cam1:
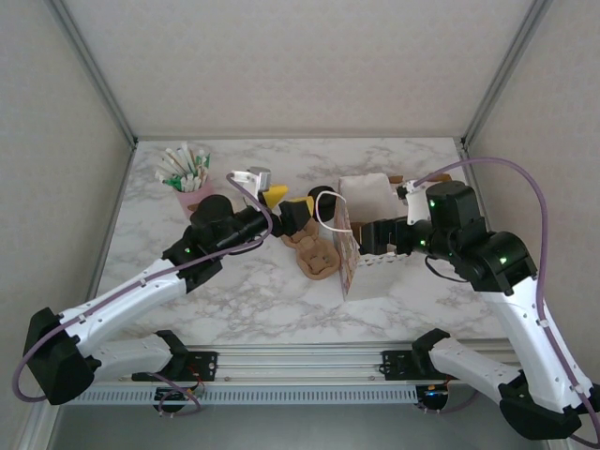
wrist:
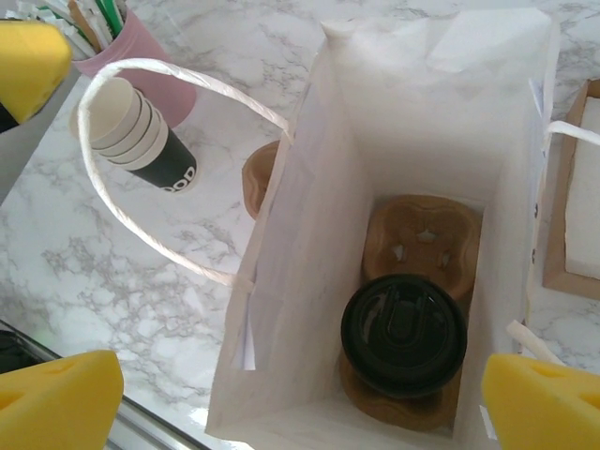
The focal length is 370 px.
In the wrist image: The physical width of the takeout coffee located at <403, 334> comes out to 8.6 cm.
